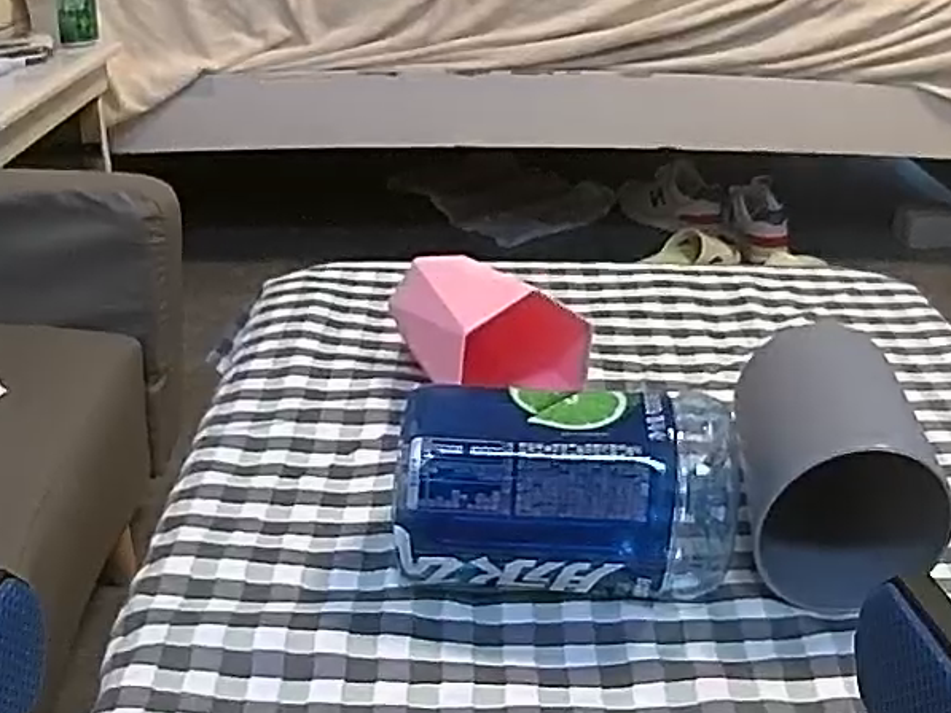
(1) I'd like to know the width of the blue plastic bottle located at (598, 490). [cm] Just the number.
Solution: 6.7
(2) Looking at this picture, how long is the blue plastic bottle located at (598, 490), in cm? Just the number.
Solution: 11.3
